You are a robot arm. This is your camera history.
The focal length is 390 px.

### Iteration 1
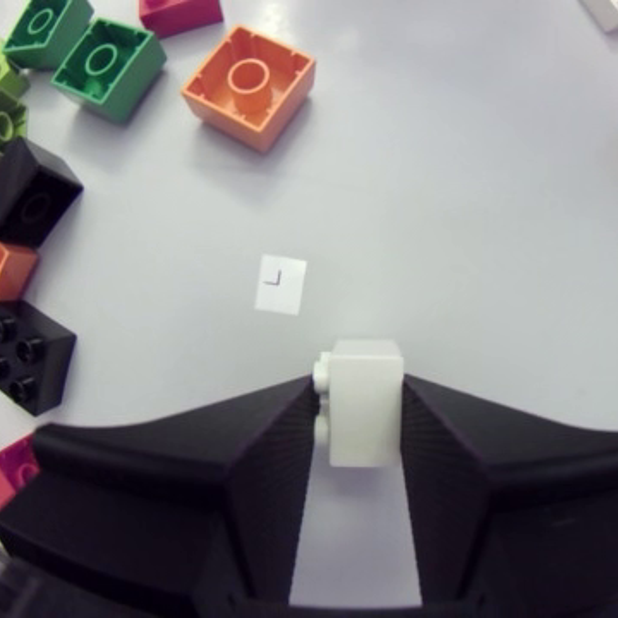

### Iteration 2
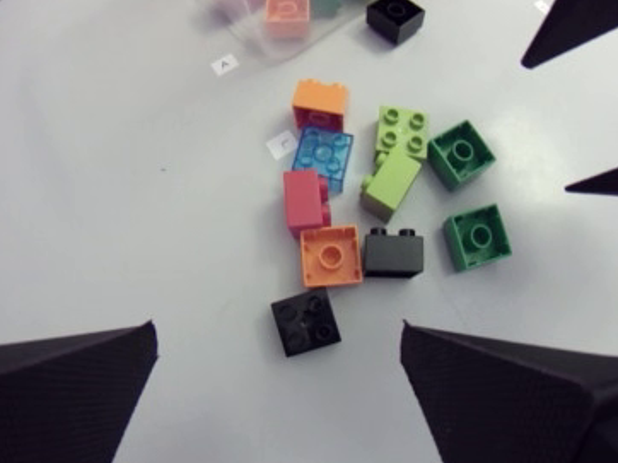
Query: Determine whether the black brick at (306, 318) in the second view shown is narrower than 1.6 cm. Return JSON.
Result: {"answer": false}
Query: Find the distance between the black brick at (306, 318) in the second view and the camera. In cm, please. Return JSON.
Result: {"answer_cm": 20.4}
